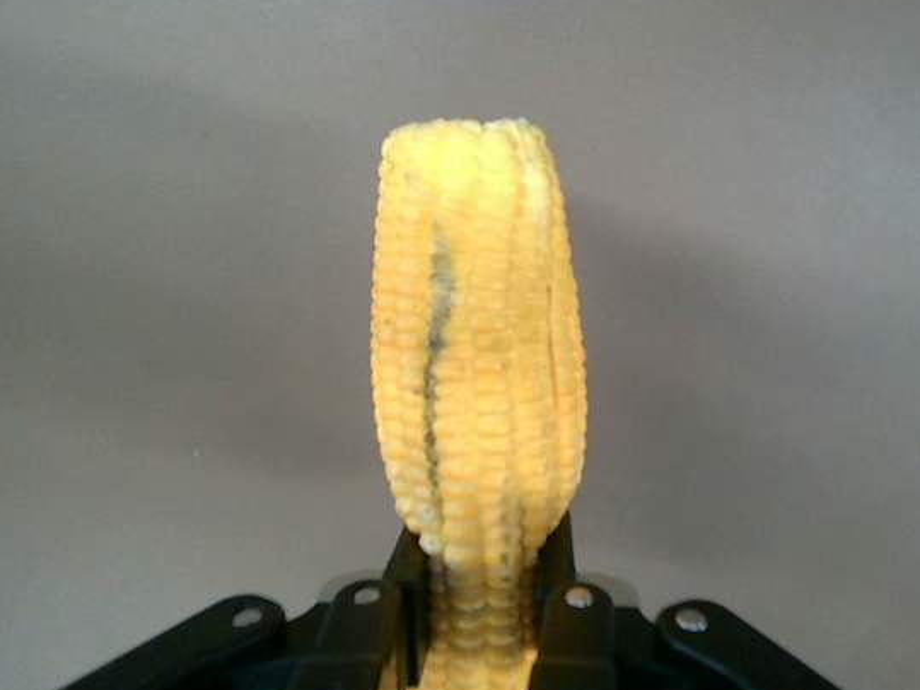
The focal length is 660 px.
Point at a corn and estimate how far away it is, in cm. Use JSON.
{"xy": [477, 357], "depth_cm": 12.7}
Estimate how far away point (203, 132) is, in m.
0.268
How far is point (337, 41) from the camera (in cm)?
26.2
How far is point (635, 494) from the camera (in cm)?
32.7
